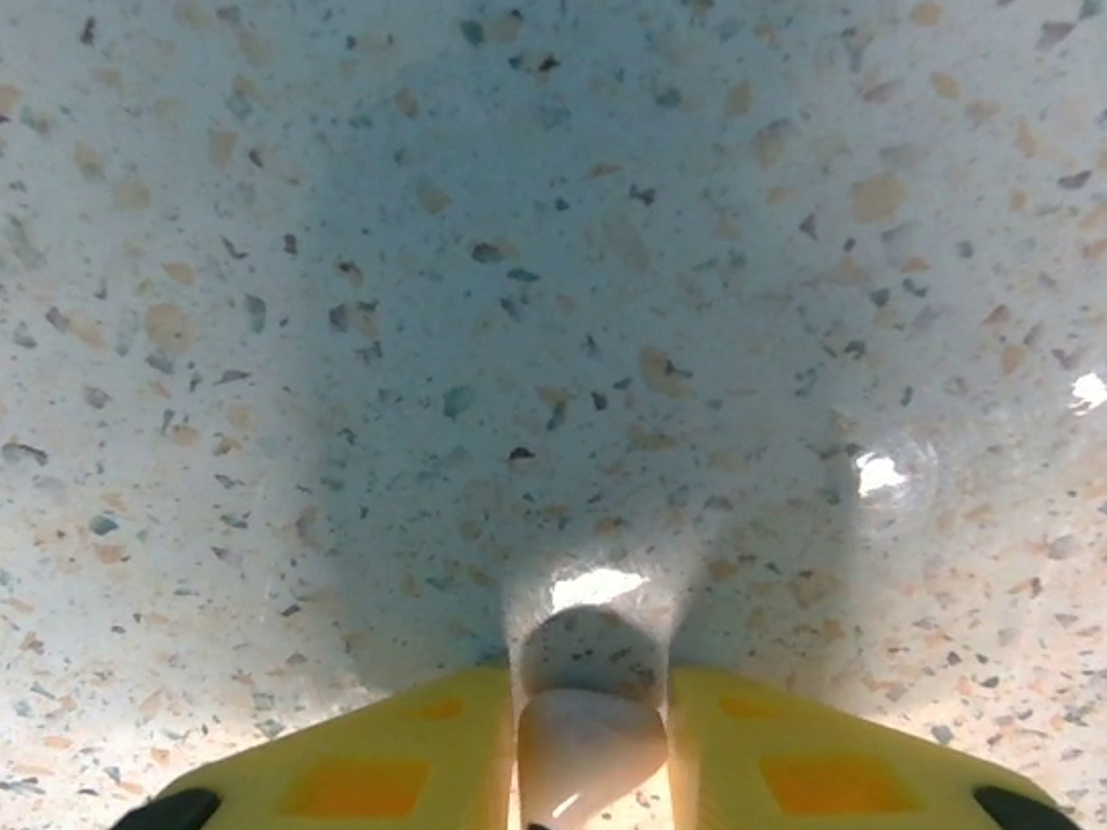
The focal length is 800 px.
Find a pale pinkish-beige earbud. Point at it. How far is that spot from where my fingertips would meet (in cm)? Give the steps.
Where the fingertips would meet: at (589, 706), depth ≈ 9.3 cm
Pale pinkish-beige earbud: at (590, 747), depth ≈ 8.5 cm
Ahead = object depth − fingertip depth = 8.5 − 9.3 = -0.8 cm
Right of the fingertips ≈ 0.0 cm
Down from the fingertips ≈ 0.1 cm
Straight-line distance = √(ahead² + right² + down²) = √((-0.8)² + 0.0² + 0.1²) = 0.8 cm
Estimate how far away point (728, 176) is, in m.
0.068
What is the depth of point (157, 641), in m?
0.091
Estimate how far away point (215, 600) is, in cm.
8.9
